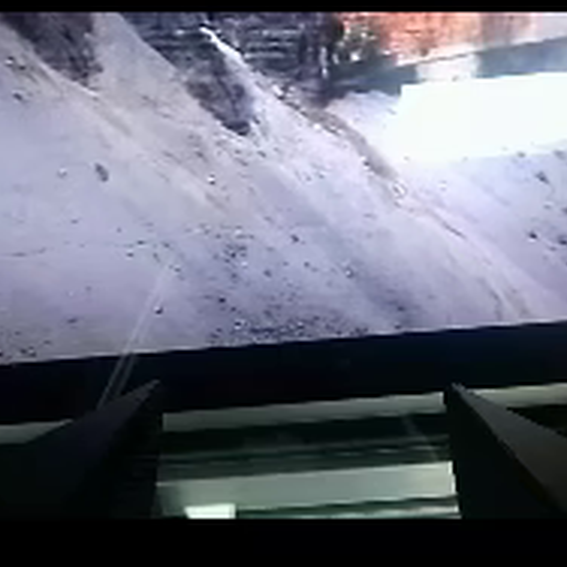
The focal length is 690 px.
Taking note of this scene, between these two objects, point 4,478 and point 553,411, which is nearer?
point 4,478

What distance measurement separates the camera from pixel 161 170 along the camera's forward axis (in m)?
0.355

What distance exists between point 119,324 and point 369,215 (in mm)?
153

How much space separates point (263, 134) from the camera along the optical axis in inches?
13.76

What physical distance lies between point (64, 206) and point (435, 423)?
0.253 m

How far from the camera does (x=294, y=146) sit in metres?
0.353

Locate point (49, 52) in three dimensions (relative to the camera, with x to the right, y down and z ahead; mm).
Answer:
(-111, -109, 327)

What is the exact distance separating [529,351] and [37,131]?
299 mm

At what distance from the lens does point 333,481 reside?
44.4 centimetres

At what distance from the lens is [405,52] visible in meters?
0.337

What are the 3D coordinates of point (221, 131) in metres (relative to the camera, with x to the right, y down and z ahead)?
(-0.031, -0.076, 0.348)

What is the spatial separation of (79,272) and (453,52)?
0.223 metres

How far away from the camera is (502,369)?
1.361 ft

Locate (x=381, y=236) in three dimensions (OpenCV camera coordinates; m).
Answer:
(0.053, -0.025, 0.377)

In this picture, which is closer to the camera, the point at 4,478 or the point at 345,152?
the point at 4,478

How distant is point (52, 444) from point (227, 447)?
0.318 m

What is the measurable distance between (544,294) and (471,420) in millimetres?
271

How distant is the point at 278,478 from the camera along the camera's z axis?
1.448 ft

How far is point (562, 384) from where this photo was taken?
42.1 centimetres

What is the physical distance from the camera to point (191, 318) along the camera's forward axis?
392 millimetres

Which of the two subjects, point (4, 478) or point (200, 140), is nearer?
point (4, 478)
